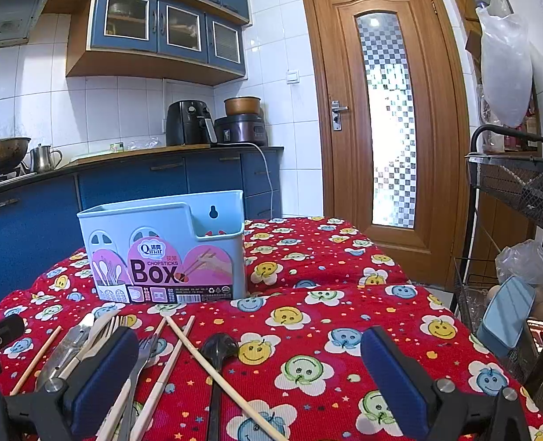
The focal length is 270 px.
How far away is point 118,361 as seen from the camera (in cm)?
7.4

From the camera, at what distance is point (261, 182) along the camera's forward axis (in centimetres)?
156.4

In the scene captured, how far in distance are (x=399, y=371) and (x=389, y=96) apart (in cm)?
156.4

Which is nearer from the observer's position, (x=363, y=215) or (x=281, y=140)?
(x=363, y=215)

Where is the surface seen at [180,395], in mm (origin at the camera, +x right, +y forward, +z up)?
(-58, 142, -113)

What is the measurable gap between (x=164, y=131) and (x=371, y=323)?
1.626 meters

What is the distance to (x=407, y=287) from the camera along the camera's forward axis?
26.4 centimetres

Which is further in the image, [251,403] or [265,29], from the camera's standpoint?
[265,29]

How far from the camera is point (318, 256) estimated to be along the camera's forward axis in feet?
1.207

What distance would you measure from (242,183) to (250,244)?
1014mm

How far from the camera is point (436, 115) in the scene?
1.176 metres

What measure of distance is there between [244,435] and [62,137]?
56.03 inches

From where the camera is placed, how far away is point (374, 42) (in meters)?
1.232

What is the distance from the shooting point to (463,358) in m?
0.147

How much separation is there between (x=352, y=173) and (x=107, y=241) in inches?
56.88

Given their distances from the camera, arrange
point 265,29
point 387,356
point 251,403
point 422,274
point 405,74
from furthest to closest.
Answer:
point 265,29
point 422,274
point 405,74
point 251,403
point 387,356

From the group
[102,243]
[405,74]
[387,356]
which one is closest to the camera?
[387,356]

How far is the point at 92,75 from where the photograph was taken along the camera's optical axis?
41.26 inches

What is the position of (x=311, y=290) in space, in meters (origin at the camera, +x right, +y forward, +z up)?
(0.044, 0.289, -0.077)

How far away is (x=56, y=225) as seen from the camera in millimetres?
623

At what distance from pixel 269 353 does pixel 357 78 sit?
5.156 ft

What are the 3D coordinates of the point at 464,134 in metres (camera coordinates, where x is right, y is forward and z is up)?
(1.027, 1.111, 0.488)

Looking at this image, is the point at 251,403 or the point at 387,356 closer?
the point at 387,356
